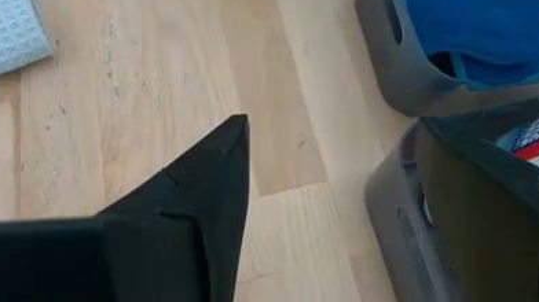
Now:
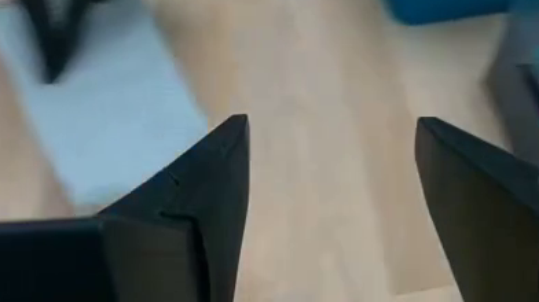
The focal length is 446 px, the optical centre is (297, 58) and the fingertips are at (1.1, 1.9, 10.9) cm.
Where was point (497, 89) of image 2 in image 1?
[363, 9]
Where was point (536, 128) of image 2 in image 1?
[393, 45]
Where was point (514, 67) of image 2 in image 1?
out of view
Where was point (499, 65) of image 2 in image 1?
out of view
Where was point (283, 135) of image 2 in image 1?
[156, 57]
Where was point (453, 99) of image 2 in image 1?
[324, 19]
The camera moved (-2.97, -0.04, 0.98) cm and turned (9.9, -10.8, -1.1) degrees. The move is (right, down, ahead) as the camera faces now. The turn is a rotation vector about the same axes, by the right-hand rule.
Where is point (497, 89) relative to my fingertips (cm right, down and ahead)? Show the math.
Same point in image 1: (363, 9)
Lens distortion: small
With the camera's turn undone = (363, 9) rotated by (-9.9, 10.8, 1.1) degrees = (452, 88)
Parallax in x = 452 - 497 = -45 px
Pixels from centre = 452 - 297 = 155 px
Depth = (focal length * move right - pixels from centre * move ahead) / parallax = (446 * (-2.97) - 155 * 0.98) / (-45) = (-1324.62 - 151.9) / (-45) = -1476.52 / (-45) = 32.8 cm
Right of the camera = (x - centre x) * depth / focal length = (497 - 297) * 32.8 / 446 = 14.7 cm
Down from the camera = (y - centre y) * depth / focal length = (89 - 58) * 32.8 / 446 = 2.3 cm
From the fingertips = (right, down, depth) - fingertips = (14.7, 2.3, 32.8) - (1.1, 1.9, 10.9) = (13.6, 0.4, 21.9) cm
Would the fingertips close on that exact spot? no
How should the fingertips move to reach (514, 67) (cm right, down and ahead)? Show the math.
Same point in image 1: out of view, so can't triangulate
Estimated depth ~ 30.8 cm
Right of the camera = (x - centre x) * depth / focal length = (514 - 297) * 30.8 / 446 = 15.0 cm
Down from the camera = (y - centre y) * depth / focal length = (67 - 58) * 30.8 / 446 = 0.6 cm
From the fingertips = (right, down, depth) - fingertips = (15.0, 0.6, 30.8) - (1.1, 1.9, 10.9) = (13.9, -1.3, 19.9) cm
Would the fingertips close on that exact spot? no
